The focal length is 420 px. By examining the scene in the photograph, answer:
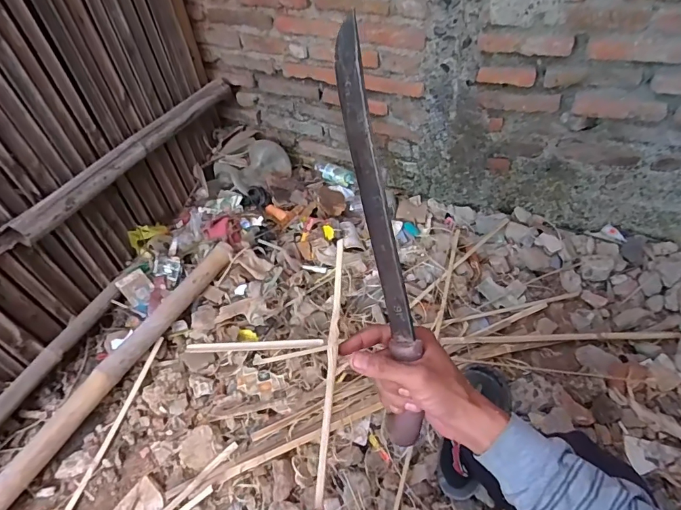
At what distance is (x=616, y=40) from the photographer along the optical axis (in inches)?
38.72

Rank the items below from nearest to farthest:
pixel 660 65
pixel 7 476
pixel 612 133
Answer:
pixel 7 476
pixel 660 65
pixel 612 133

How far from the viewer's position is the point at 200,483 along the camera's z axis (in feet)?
3.019

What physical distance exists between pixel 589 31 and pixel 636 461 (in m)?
0.998

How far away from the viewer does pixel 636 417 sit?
37.00 inches

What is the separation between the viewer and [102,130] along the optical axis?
1149 millimetres

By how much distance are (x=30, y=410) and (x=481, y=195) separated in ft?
4.541

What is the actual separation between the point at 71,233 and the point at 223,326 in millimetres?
450

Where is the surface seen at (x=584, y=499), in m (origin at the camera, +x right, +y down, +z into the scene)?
(0.209, 0.209, 0.348)

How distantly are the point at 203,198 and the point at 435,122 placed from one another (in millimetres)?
803

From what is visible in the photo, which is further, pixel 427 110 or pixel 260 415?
pixel 427 110

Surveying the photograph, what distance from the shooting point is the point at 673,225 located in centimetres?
122.9

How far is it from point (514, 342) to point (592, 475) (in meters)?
0.760

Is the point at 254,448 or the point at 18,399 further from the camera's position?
the point at 18,399

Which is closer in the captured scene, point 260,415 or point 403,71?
point 260,415

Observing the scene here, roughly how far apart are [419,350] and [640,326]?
1.059 meters

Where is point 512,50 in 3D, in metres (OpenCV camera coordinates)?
(0.436, -0.514, 1.055)

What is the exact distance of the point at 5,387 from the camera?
1.045 m

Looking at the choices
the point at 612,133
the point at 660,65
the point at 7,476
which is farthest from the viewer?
the point at 612,133

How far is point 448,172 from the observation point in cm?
135.3

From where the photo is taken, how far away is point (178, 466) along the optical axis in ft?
3.152

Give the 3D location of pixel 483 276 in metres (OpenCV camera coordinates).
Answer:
(0.427, 0.066, 1.235)

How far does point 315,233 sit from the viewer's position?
133.6 cm
